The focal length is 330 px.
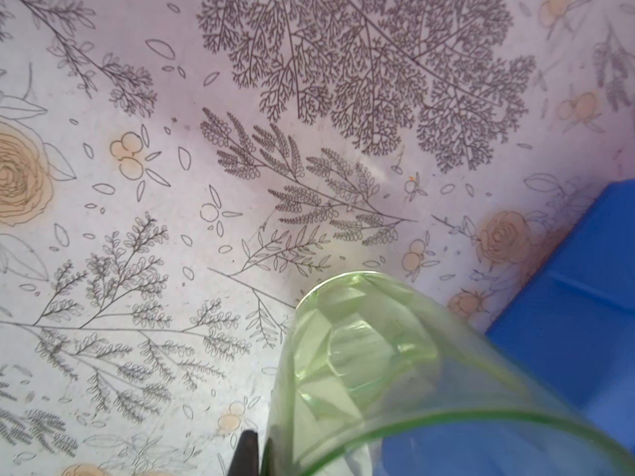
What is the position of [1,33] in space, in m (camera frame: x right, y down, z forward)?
(-0.116, -0.071, 0.108)

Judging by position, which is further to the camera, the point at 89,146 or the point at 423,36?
the point at 423,36

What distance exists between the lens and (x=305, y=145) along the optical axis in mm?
151

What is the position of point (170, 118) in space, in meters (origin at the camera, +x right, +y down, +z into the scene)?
(-0.062, -0.046, 0.132)

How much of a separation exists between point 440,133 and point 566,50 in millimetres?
66

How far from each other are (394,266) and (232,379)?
104mm

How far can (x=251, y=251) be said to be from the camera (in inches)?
6.15

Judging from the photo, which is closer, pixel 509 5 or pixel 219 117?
pixel 219 117

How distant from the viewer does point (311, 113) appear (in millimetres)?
149

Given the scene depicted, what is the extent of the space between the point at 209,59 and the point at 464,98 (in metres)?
0.12

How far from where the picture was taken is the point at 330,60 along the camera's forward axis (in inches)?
5.75

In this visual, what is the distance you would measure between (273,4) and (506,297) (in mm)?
188

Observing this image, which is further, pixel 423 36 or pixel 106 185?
pixel 423 36

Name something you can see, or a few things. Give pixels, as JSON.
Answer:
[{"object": "green glass tumbler", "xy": [396, 384]}]

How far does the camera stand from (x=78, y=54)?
11.7 cm

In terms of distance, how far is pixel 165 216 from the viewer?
5.54 inches

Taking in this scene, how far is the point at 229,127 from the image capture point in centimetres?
14.0

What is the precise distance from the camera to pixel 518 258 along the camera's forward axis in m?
0.20
